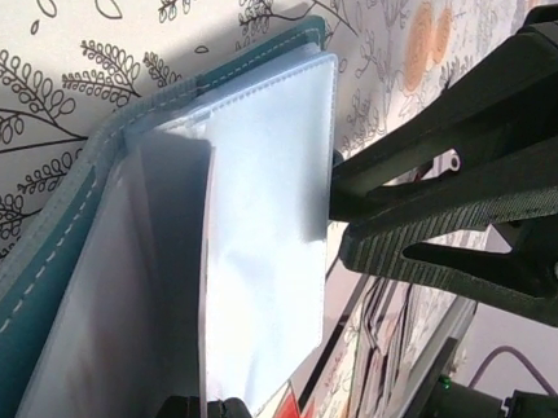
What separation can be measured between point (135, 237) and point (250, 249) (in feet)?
0.142

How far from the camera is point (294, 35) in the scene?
14.7 centimetres

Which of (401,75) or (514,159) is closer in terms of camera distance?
(514,159)

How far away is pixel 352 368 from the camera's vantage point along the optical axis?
306 mm

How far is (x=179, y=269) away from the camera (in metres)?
0.101

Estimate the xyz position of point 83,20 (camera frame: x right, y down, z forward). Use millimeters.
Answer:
(-31, -30, 87)

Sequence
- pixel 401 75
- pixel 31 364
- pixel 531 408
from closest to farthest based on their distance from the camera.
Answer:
1. pixel 31 364
2. pixel 401 75
3. pixel 531 408

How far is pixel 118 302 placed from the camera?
8.7 centimetres

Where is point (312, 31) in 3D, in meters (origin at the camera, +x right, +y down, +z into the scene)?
(0.008, -0.048, 0.156)

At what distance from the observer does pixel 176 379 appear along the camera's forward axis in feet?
0.340

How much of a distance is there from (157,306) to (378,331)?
0.817 ft

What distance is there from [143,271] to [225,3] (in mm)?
63

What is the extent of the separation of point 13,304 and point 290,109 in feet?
0.252

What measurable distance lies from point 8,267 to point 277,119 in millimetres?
68

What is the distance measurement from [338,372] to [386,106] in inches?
5.10

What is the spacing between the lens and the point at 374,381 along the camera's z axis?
359mm

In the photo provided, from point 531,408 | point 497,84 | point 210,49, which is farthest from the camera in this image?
point 531,408

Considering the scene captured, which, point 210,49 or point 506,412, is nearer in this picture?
point 210,49

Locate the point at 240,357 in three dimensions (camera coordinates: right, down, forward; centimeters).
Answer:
(-1.0, 3.7, 13.7)

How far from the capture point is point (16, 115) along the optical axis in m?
0.079

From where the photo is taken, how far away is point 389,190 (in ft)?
0.587

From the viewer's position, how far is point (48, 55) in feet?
0.269

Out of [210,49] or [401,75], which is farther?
[401,75]
